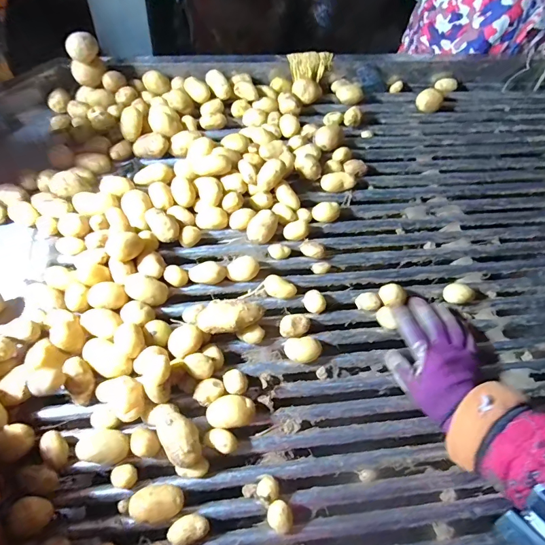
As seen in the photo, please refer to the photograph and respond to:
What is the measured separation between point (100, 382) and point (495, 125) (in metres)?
0.825

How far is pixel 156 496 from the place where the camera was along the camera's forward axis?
401 mm

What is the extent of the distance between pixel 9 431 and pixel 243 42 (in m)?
1.338

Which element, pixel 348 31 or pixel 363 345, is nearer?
pixel 363 345

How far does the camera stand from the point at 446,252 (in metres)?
0.616

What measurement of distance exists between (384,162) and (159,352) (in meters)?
0.511

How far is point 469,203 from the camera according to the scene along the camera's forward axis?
667 mm

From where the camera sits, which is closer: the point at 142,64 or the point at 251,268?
the point at 251,268

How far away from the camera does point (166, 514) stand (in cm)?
39.9

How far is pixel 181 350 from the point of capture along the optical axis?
48.6 centimetres

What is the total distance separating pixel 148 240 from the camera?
1.795 feet

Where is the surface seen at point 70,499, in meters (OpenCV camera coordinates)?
(-0.220, 0.247, 0.421)

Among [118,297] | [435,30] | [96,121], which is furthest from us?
[435,30]

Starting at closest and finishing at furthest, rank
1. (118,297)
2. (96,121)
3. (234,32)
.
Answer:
(118,297) → (96,121) → (234,32)

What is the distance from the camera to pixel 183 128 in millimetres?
687

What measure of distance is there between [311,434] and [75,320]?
1.068ft

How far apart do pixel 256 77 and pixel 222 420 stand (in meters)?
0.620

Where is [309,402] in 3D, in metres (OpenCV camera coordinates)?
(0.047, 0.165, 0.494)

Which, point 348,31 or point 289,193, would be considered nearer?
point 289,193

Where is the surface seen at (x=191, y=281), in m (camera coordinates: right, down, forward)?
(-0.113, 0.013, 0.550)

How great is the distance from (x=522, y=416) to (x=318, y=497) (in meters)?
0.233

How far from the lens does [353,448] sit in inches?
18.50

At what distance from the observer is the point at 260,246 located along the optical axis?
0.594m
